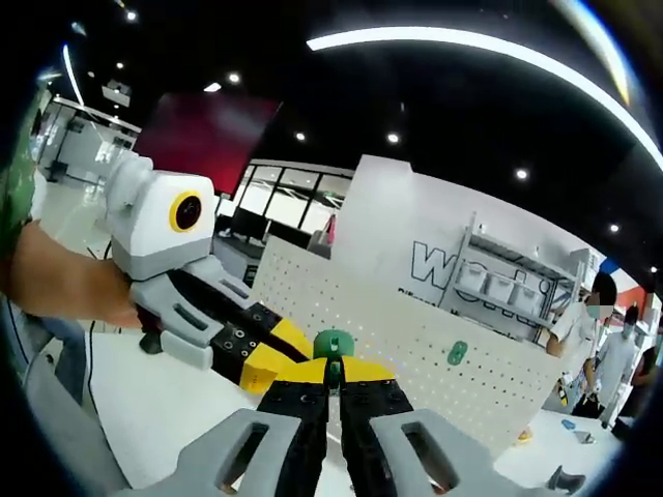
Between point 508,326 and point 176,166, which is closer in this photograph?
point 176,166

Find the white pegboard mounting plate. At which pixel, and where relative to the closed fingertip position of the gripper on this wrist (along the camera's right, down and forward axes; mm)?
(414,331), offset (125, 74, 215)

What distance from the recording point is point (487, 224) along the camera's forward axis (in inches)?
89.87

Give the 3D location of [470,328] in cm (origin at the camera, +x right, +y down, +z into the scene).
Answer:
(22.5, 12.0, 29.9)

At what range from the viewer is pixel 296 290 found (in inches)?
18.22

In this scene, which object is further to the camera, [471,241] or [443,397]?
[471,241]

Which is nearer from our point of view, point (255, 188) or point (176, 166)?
point (176, 166)

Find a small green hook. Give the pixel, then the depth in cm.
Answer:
[334,345], 12.5 cm

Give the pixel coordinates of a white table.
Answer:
(135, 404)

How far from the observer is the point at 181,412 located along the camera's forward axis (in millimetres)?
263

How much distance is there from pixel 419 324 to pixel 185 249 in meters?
0.35

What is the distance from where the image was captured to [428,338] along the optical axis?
1.083ft

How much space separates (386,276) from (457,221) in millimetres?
1183

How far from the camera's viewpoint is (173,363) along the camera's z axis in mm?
377

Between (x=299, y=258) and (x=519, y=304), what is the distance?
2.22m

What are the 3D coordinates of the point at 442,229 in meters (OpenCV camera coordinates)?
(1.369, -0.342, 2.535)

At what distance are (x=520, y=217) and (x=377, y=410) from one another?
3.19m

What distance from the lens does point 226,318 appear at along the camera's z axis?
130mm

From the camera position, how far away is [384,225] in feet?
9.09

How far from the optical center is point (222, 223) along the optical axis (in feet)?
8.51
